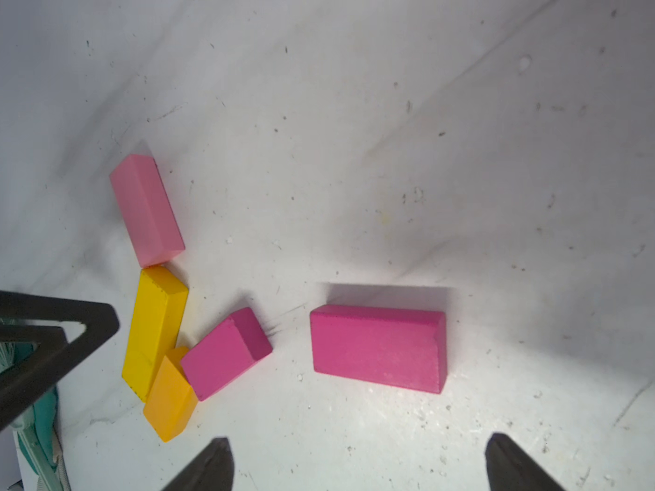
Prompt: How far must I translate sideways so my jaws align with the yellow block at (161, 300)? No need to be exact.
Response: Roughly 5 inches to the left for the yellow block at (161, 300).

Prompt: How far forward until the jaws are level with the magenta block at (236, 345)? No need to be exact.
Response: 3 inches ahead.

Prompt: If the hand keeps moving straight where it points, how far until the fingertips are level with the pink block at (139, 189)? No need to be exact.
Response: Roughly 5 inches ahead of the tips.

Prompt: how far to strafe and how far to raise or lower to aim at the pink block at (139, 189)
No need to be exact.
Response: 5 inches to the left and 2 inches up.

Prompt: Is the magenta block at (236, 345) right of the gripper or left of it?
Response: The answer is left.

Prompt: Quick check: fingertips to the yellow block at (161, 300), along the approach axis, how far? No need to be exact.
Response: Roughly 4 inches ahead of the tips.

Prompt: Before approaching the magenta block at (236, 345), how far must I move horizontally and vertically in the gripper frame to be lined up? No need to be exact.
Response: To center the magenta block at (236, 345) on the tool axis, the gripper moves 3 inches to the left and 1 inch down.

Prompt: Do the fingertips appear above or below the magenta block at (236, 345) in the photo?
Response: The fingertips appear below the magenta block at (236, 345) in the photo.

